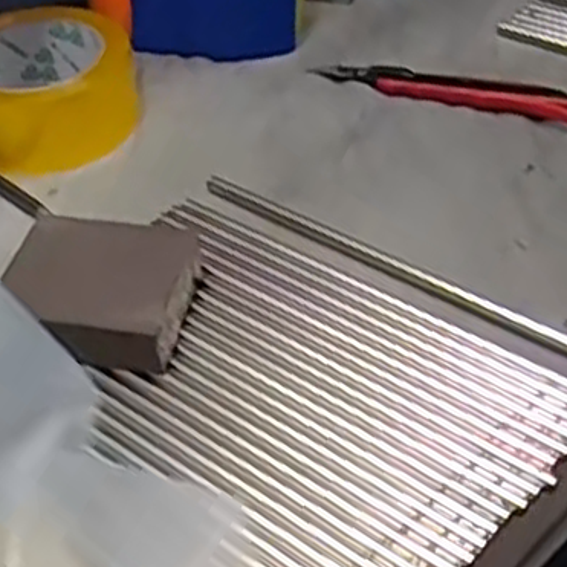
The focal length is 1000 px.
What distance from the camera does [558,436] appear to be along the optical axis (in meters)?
0.396

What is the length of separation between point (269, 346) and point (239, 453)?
59 mm

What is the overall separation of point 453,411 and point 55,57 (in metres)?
0.332

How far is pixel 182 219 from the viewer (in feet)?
1.646

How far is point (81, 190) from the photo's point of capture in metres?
0.523

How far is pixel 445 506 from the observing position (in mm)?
373

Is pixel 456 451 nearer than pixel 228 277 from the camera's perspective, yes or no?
Yes

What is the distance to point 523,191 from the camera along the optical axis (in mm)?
510

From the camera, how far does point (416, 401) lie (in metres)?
0.414

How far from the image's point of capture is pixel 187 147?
544 mm

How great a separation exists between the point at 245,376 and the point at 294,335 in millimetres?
33

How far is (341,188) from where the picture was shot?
521 millimetres

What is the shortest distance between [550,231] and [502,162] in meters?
0.058

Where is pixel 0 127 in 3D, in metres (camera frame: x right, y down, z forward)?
(-0.154, -0.085, 0.533)

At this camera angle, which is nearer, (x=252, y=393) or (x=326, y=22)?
(x=252, y=393)

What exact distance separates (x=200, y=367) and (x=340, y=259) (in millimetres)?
93

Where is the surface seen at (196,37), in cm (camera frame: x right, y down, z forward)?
(-5.4, -15.4, 62.1)

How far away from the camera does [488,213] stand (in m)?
0.500

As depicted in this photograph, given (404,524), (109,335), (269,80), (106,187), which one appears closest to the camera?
(404,524)

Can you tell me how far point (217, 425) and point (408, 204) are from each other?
170 millimetres

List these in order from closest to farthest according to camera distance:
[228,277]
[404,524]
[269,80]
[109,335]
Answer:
[404,524], [109,335], [228,277], [269,80]

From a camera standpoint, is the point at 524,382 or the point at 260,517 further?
the point at 524,382

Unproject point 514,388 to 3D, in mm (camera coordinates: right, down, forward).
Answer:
(94, 43, 416)
